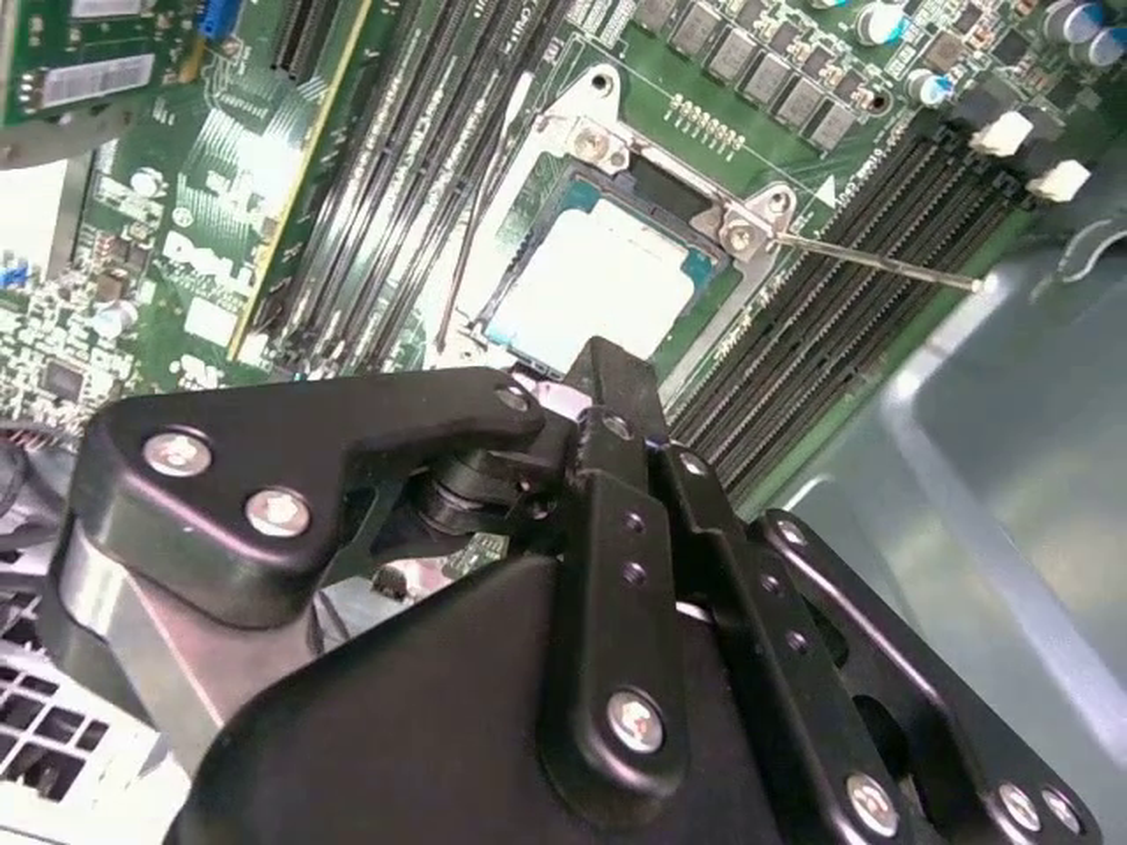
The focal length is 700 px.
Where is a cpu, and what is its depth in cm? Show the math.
Position in the image: (597, 271)
Edges: (553, 367), (643, 224)
Size in pixels = sqrt((643 - 553)^2 + (367 - 224)^2) = 169 px
Real size ≈ 4.8 cm
Depth = focal length * real size / size in pixels = 700 * 4.8 / 169 = 19.9 cm
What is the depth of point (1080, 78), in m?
0.17
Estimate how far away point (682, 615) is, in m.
0.10
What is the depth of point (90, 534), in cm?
6.7
